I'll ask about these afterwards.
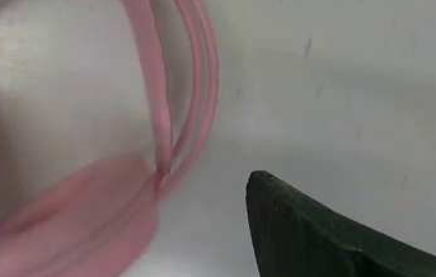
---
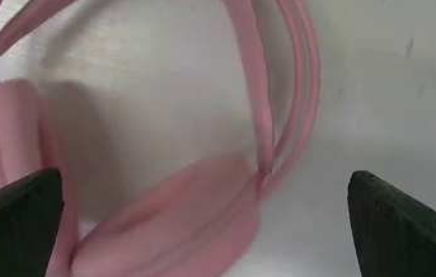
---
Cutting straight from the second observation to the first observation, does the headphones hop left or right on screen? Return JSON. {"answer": "left"}
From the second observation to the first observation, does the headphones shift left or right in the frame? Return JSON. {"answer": "left"}
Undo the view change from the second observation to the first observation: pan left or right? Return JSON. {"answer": "left"}
